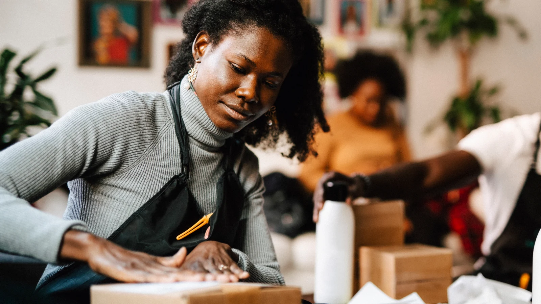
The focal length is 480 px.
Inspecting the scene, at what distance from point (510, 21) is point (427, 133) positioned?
101 cm

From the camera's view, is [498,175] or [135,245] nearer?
[135,245]

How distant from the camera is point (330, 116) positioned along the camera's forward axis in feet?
10.3

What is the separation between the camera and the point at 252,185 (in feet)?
3.50

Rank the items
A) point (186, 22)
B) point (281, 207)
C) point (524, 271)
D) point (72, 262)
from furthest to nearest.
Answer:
point (281, 207) > point (524, 271) > point (186, 22) > point (72, 262)

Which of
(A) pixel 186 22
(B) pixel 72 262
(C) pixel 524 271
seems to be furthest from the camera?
(C) pixel 524 271

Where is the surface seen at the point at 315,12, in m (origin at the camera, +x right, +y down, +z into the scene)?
(0.31, -0.97, 3.29)

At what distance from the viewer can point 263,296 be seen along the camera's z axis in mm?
642

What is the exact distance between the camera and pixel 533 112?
3777 mm

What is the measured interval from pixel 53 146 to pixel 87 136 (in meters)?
0.06

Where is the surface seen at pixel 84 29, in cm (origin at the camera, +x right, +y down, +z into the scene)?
(-109, -72, 279)

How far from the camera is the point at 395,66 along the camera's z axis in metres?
3.17

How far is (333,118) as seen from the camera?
120 inches

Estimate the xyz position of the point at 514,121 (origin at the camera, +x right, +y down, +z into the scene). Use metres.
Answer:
(0.81, -0.10, 1.59)

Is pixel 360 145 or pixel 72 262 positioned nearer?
pixel 72 262

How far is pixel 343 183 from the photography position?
111 cm

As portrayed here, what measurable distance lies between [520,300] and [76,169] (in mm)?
891

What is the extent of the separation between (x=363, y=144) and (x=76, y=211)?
2208 mm

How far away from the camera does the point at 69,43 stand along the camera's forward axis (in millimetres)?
2760

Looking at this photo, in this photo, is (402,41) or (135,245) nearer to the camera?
(135,245)

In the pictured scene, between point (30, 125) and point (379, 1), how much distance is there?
9.15 ft

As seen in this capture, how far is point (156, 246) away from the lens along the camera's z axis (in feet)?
2.74

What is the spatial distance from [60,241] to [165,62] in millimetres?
2422
